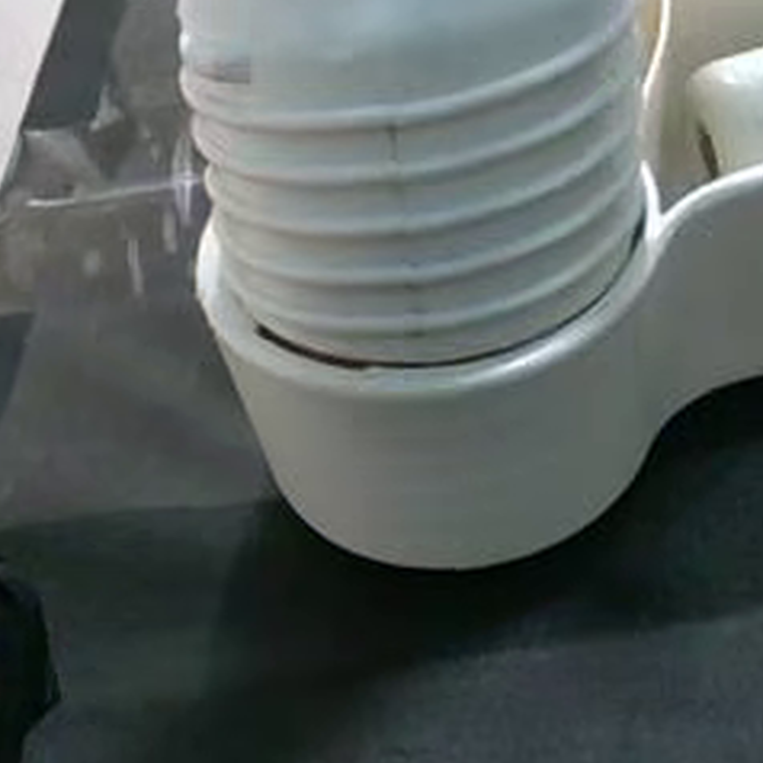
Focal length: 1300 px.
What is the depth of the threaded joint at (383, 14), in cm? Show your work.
Physical size ≈ 5.8 cm
Edge pixels: (181, 24), (632, 2)
Apparent size = √((632 − 181)² + (24 − 2)²) = 452 px
Depth = focal length × physical size ÷ apparent size = 1300 × 5.8 ÷ 452 = 16.7 cm
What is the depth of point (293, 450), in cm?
21.3
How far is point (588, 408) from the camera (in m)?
0.198
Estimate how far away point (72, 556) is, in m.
0.252
